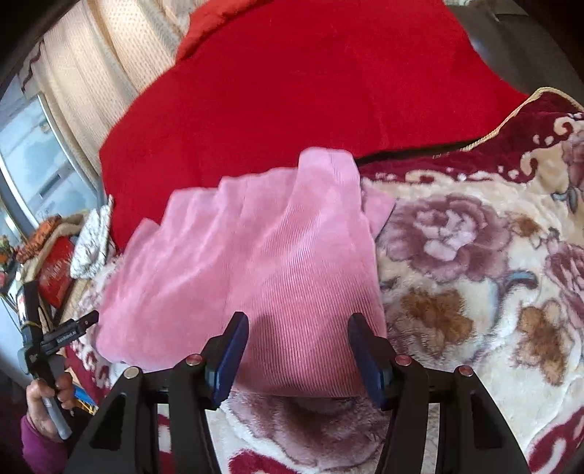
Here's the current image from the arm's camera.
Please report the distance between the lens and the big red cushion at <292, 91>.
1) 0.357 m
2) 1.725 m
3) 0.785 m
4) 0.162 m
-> 1)
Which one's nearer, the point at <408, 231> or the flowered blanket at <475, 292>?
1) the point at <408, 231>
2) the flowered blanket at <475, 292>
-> 2)
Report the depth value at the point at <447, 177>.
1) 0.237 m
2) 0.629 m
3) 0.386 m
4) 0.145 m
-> 1)
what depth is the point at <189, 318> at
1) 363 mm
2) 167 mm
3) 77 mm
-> 2)
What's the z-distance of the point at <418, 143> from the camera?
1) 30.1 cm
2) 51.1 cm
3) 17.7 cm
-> 1)
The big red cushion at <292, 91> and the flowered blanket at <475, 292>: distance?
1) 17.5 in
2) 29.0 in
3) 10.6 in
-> 1)
